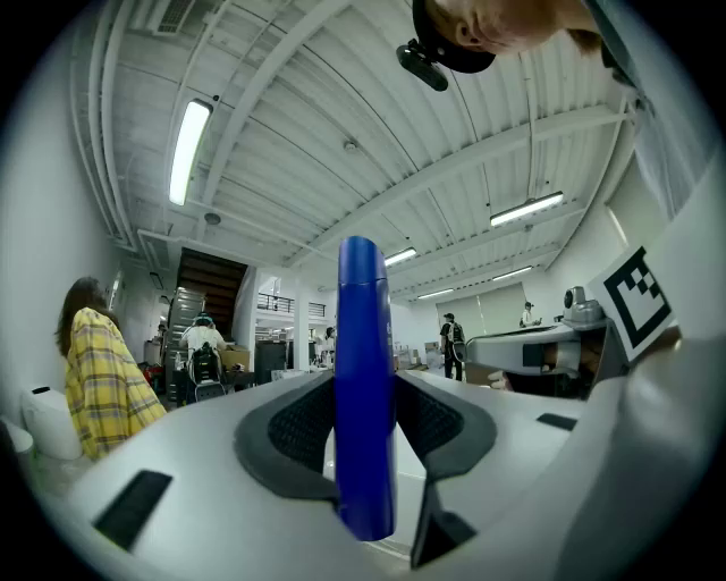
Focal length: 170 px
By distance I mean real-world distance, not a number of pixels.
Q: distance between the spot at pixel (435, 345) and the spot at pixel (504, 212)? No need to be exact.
Around 4.6m, point to point.
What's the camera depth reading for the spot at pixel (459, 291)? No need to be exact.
Approximately 5.3m.
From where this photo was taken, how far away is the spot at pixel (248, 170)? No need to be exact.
About 1.4m from the camera.
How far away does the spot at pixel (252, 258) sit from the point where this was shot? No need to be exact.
It's about 2.7m away.
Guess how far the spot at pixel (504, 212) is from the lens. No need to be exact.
The depth is 1.8m.
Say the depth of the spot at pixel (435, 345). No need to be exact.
Depth: 5.3m.
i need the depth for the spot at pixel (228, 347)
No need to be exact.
Estimated at 2.3m.
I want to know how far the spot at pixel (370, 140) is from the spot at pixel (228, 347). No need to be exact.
3.4m
